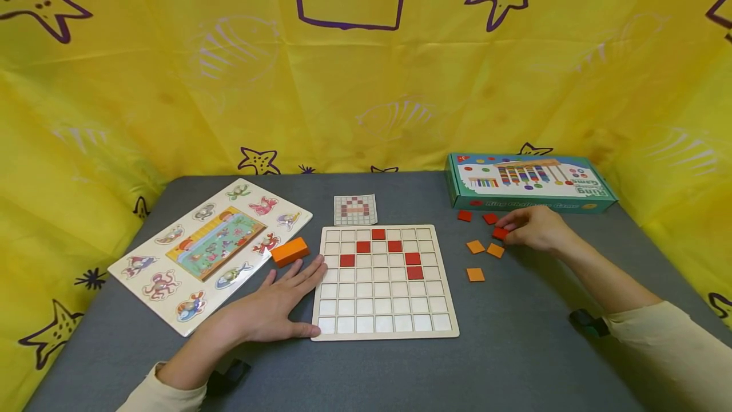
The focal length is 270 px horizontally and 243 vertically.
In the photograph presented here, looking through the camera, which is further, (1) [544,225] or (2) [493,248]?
(2) [493,248]

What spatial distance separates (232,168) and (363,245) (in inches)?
14.85

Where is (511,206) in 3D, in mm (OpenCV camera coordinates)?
(290, 3, 548)

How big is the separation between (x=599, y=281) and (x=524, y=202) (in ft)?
0.742

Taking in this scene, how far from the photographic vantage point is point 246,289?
0.449 metres

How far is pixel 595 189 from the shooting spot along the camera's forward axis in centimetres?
54.1

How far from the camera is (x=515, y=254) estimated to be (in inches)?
19.39

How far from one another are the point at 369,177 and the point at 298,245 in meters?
0.255

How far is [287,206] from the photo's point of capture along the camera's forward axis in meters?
0.567

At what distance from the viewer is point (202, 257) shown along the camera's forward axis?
488mm

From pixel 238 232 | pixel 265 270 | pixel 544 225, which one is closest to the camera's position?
pixel 544 225

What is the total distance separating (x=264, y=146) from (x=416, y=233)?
0.389 m

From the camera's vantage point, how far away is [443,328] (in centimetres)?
40.8

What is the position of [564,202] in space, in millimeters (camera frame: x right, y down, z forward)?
(395, -6, 541)

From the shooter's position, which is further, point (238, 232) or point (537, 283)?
point (238, 232)

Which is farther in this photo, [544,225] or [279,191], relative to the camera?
[279,191]

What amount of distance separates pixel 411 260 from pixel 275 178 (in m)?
0.387

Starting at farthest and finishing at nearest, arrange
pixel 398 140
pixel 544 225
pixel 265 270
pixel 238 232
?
pixel 398 140 > pixel 238 232 > pixel 265 270 > pixel 544 225

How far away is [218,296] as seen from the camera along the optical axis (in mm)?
439

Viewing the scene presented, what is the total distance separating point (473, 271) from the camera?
470mm

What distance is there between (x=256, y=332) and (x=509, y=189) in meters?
0.521

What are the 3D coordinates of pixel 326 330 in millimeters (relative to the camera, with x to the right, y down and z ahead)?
(-67, 212, 405)

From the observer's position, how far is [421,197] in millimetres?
593
